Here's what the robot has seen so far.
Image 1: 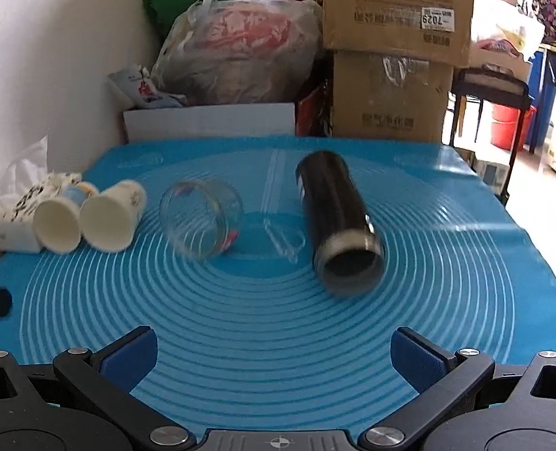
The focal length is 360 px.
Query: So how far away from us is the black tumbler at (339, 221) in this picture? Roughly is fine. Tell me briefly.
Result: The camera is 0.32 meters from the black tumbler at (339, 221).
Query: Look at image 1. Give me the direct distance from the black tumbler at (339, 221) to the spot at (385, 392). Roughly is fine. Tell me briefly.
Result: About 0.15 meters apart.
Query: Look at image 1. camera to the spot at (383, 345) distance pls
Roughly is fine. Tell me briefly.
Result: About 0.27 meters from the camera.
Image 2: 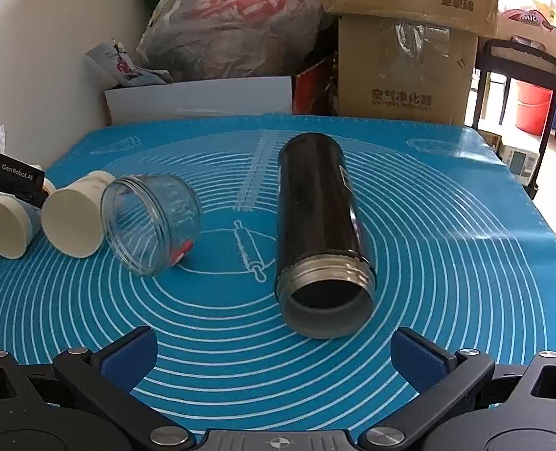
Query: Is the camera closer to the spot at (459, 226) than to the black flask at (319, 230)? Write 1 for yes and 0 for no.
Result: 0
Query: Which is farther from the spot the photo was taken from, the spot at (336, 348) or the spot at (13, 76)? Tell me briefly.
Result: The spot at (13, 76) is further away.
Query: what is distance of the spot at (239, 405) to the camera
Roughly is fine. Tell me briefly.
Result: The camera is 0.20 meters from the spot at (239, 405).
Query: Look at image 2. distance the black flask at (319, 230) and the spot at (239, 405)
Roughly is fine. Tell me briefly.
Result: 0.12 meters or so.
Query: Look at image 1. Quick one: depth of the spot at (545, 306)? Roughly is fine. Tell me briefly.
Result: That's 0.29 meters.
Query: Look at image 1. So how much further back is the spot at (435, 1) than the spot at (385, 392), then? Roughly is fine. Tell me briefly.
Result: Something like 0.25 meters.
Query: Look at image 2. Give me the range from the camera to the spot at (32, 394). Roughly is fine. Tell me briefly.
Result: That's 0.06 meters.
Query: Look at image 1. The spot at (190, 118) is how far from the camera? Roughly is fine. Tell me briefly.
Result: The depth is 0.68 meters.
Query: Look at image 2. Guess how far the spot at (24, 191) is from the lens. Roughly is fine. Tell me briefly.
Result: Estimated at 0.24 meters.
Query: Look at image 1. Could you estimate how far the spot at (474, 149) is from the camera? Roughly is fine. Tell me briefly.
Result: Approximately 0.78 meters.
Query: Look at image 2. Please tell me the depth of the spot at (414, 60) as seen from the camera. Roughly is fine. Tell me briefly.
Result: About 0.54 meters from the camera.
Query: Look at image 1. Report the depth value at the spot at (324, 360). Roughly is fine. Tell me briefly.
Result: 0.26 meters, roughly.
